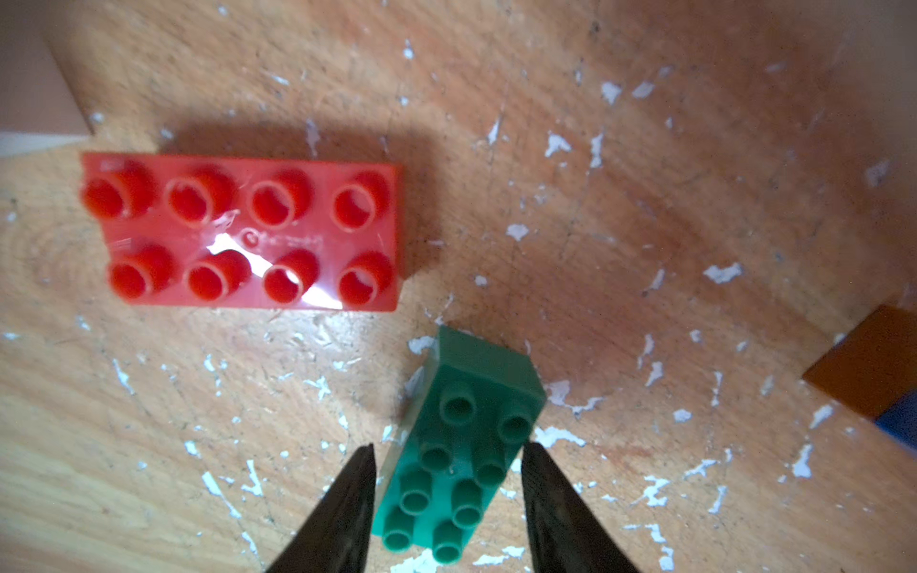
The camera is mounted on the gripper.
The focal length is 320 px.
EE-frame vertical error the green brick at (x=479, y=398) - Up by 2.4 cm
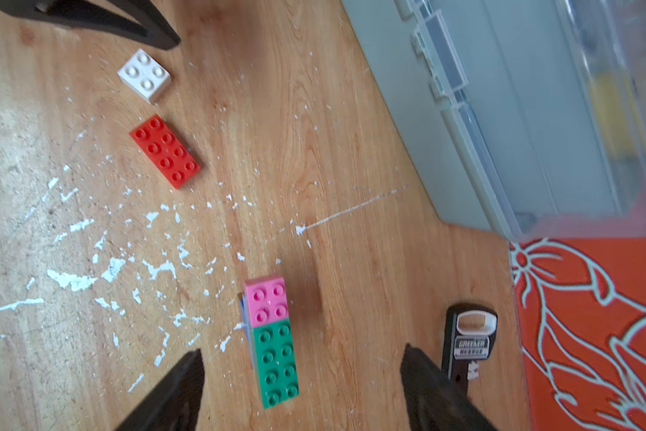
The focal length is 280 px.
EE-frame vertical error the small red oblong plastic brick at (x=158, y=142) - Up by 1.8 cm
